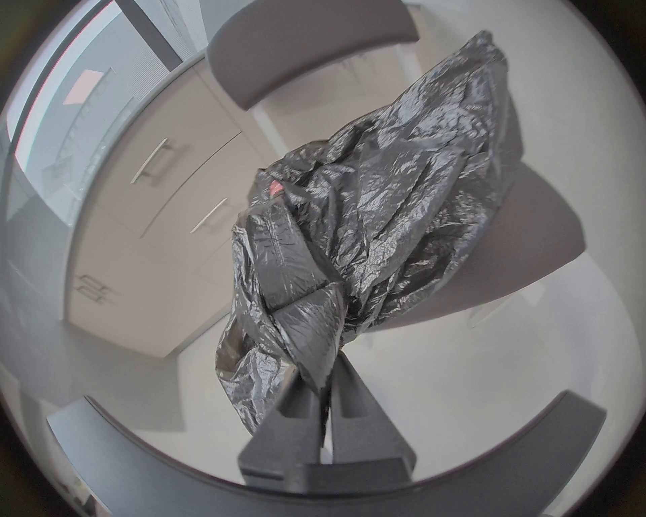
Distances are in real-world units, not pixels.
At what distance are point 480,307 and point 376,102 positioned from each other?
28.39 inches

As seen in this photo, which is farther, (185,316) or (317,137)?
(185,316)

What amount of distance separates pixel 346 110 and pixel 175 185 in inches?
21.16

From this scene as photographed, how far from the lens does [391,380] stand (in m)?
0.420

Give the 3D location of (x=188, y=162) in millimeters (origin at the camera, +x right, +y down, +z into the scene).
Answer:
(-347, -253, 342)

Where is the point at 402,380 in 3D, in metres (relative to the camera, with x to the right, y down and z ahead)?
(0.227, 0.343, 0.407)

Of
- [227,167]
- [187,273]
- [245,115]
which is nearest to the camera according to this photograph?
[245,115]

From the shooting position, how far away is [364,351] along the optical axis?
0.498 metres

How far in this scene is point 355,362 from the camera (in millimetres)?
494

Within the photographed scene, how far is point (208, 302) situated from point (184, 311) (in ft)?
0.427

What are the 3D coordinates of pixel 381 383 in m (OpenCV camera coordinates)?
(0.170, 0.359, 0.427)

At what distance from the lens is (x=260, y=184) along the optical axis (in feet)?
0.781

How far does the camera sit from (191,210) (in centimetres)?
42.2

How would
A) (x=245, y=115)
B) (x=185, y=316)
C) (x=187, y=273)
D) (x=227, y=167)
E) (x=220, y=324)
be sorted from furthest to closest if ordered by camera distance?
(x=220, y=324)
(x=185, y=316)
(x=187, y=273)
(x=227, y=167)
(x=245, y=115)

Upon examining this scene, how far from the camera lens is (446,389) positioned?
33.8 centimetres

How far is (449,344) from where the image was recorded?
0.399m

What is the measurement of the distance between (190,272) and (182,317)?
29.5cm

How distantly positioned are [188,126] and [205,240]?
34.0cm

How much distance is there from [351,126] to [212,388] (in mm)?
1106

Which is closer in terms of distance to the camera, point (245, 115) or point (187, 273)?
point (245, 115)

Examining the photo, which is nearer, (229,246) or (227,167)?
(227,167)

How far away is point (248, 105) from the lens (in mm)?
263

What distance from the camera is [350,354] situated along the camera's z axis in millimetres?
512
